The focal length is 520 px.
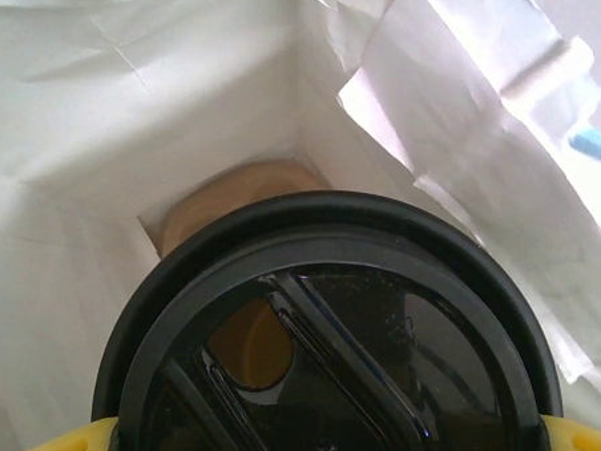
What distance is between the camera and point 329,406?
84 millimetres

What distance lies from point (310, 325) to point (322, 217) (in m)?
0.02

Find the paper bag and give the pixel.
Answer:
(57, 139)

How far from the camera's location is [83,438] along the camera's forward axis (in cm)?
8.4

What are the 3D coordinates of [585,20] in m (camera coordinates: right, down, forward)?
(0.227, -0.162, 0.413)

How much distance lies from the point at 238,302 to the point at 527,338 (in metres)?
0.05

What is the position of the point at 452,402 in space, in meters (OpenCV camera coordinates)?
(0.025, 0.029, 0.083)

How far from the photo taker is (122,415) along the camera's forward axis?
83 millimetres

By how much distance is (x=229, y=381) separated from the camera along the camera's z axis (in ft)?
0.28

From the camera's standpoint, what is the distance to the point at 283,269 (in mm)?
84

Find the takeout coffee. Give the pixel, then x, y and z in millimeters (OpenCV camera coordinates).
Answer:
(329, 393), at (5, 28, 84)

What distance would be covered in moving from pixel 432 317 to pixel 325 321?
0.02m

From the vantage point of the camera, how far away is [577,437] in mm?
79

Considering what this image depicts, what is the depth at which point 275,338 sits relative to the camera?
86 millimetres

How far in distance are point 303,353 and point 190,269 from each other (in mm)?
27

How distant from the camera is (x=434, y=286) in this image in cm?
8.3
